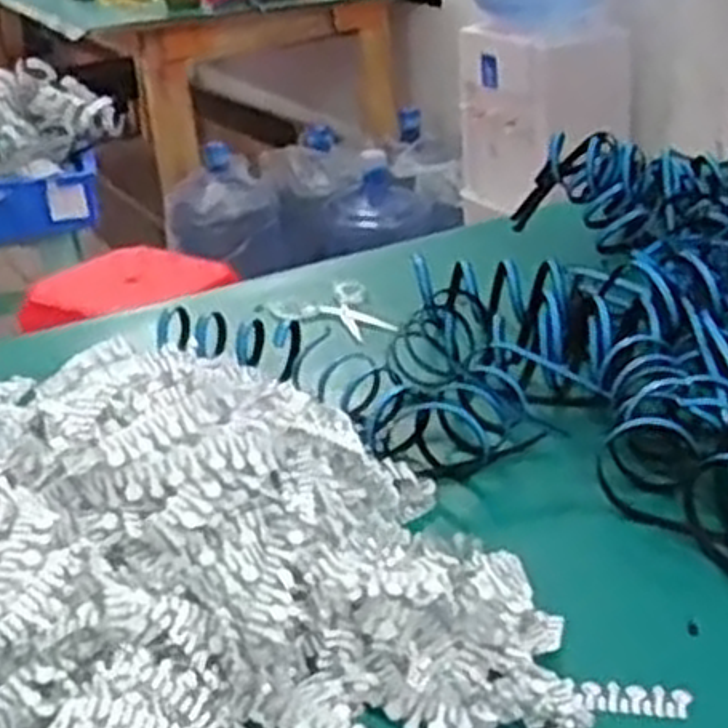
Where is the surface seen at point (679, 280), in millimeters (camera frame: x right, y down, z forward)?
(246, -65, 889)

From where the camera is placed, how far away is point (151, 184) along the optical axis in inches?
99.24

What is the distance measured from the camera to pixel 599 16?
185.0cm

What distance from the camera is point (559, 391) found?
2.898 feet

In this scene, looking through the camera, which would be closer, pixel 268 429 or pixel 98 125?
pixel 268 429

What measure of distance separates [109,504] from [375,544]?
0.152m

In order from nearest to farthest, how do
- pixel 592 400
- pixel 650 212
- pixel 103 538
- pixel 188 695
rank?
pixel 188 695 < pixel 103 538 < pixel 592 400 < pixel 650 212

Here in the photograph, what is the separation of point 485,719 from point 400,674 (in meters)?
0.051

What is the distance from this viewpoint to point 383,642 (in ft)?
2.061

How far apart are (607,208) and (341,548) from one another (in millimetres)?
565

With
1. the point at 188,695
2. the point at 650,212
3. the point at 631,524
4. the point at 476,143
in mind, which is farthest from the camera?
the point at 476,143

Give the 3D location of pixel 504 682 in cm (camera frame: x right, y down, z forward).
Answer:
(7.4, 16.6, 61.1)

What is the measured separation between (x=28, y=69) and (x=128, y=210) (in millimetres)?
437

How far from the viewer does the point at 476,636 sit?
631 mm

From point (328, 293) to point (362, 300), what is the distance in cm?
3.5

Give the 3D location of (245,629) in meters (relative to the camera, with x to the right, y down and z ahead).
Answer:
(-0.061, 0.138, 0.619)

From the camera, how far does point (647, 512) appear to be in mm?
745

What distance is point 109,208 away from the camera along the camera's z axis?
8.488ft

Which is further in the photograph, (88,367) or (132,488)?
(88,367)

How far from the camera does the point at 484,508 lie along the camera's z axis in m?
0.768

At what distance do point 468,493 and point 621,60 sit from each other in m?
1.265

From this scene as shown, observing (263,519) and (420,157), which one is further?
(420,157)

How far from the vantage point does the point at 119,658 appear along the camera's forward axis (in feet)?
1.890
